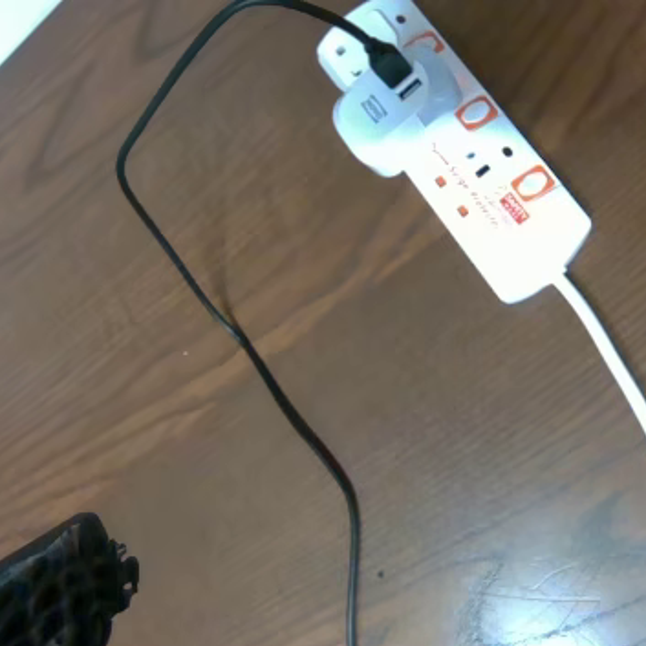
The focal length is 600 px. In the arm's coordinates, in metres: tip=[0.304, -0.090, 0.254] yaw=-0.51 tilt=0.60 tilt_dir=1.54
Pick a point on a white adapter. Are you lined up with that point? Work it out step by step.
White adapter: pixel (429, 129)
Where the gripper would land if it went straight down: (530, 430)
Error right in the image ≈ -0.048 m
Error up in the image ≈ 0.166 m
Image right, in the arm's axes = (cos(yaw), sin(yaw)) = (cos(-0.51), sin(-0.51)) = (0.873, -0.488)
Image up, in the arm's axes = (-sin(yaw), cos(yaw)) = (0.488, 0.873)
Move = error right × image right + error up × image up = -0.048 × (0.873, -0.488) + 0.166 × (0.488, 0.873) = (0.039, 0.168) m
Target = tip + move = (0.304, -0.090) + (0.039, 0.168) = (0.343, 0.078) m
Distance to move = √(0.039² + 0.168²) = 0.172 m
Lined up (within 0.02 m)? 0.172 ≥ 0.02, so no
